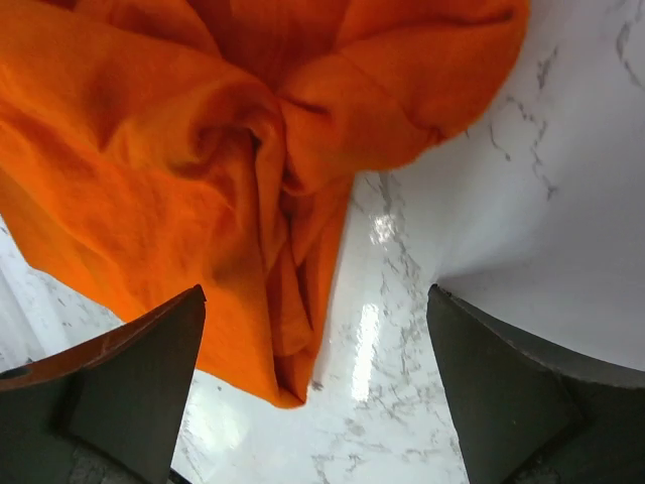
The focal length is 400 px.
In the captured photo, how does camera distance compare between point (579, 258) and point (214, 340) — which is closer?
point (579, 258)

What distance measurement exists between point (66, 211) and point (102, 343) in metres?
0.09

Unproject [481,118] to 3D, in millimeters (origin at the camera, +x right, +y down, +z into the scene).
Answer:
(47, -36, 113)

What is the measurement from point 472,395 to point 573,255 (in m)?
0.05

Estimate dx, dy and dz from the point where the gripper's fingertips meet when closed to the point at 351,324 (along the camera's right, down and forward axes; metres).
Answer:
(0.016, 0.017, 0.034)

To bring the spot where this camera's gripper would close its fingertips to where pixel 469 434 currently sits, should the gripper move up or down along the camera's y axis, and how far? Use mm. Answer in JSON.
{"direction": "down", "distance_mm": 33}

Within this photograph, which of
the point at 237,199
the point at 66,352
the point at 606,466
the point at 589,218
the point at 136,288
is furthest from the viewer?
the point at 136,288

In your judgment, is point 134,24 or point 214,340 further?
point 214,340

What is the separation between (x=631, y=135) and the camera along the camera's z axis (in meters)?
0.10

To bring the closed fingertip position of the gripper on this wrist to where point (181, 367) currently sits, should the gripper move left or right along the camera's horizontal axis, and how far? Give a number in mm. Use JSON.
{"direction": "left", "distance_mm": 42}

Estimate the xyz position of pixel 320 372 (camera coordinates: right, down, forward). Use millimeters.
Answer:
(0, 70, 214)

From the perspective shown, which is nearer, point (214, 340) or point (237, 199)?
point (237, 199)

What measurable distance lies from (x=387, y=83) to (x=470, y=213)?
0.06 metres

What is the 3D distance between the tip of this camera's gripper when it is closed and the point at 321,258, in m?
0.02

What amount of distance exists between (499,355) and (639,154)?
63 mm

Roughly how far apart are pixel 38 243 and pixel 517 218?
0.26m

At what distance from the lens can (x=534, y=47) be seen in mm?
99

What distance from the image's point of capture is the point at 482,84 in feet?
0.29

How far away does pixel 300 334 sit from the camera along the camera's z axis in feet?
0.60

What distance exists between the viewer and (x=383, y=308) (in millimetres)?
168

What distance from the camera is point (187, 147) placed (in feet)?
0.34

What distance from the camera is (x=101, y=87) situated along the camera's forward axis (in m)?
0.12

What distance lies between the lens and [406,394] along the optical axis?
0.614ft

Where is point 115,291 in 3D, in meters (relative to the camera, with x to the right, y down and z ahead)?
(-0.114, 0.027, 0.217)

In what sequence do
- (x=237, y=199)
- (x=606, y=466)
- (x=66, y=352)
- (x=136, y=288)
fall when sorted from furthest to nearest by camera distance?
(x=136, y=288) → (x=237, y=199) → (x=66, y=352) → (x=606, y=466)

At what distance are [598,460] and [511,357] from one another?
2.5cm

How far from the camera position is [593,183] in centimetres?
10.7
